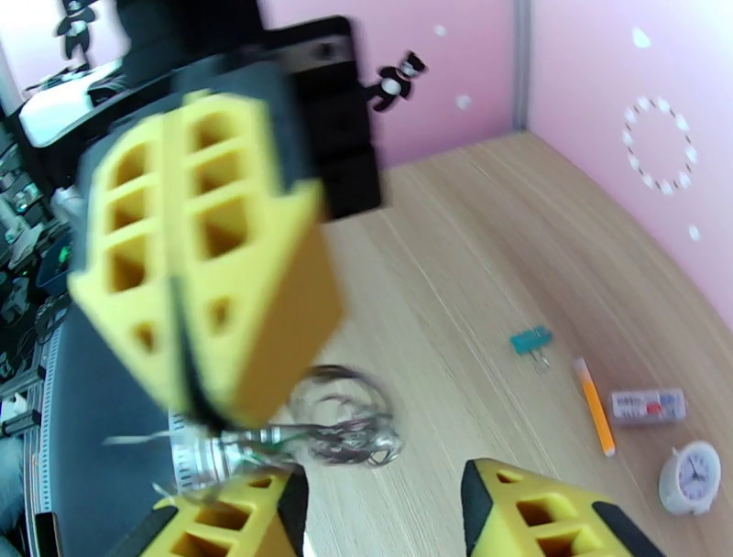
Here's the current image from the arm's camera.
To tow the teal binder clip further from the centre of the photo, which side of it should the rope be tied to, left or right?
right
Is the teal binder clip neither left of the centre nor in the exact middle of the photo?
yes
